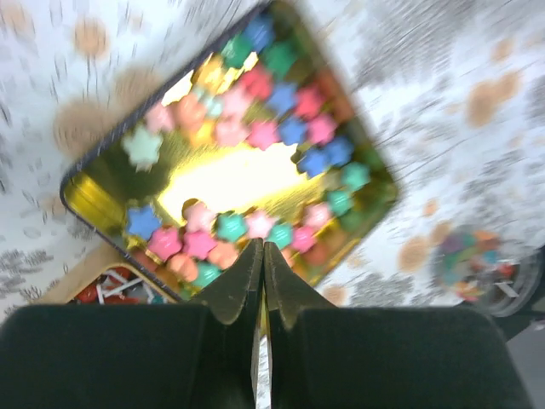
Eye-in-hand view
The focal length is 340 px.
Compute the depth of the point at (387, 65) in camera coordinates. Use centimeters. about 28.4 centimeters
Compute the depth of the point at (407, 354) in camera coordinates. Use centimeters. about 3.0 centimeters
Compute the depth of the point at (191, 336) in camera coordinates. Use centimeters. about 3.1 centimeters
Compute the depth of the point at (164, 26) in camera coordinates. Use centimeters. about 21.1 centimeters
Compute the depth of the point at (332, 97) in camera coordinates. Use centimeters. about 24.1 centimeters
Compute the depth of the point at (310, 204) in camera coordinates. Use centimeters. about 28.0 centimeters
